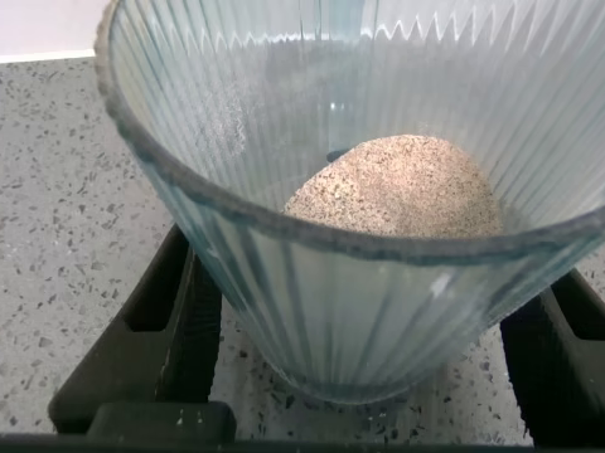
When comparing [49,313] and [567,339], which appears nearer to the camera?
[567,339]

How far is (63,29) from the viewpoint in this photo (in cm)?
23.3

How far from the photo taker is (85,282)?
0.162 m

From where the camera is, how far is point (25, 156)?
20.1cm

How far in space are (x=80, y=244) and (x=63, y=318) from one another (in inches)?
1.28

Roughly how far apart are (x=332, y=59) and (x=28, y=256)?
0.473 ft

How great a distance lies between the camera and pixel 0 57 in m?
0.243

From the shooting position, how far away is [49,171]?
0.640 feet

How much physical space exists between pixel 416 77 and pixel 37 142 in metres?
0.187

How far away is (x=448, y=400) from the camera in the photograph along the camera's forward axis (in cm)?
13.2

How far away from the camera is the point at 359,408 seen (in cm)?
13.2

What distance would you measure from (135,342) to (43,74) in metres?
0.227

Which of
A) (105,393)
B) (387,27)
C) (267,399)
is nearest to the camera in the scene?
(105,393)

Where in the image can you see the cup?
(390, 113)

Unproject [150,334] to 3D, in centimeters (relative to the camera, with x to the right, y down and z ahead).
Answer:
(-2.8, 2.0, 7.6)

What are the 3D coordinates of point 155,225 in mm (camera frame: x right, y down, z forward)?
(-62, 0, 176)

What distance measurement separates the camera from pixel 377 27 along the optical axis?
0.375 ft

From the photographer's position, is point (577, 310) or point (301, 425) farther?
point (301, 425)
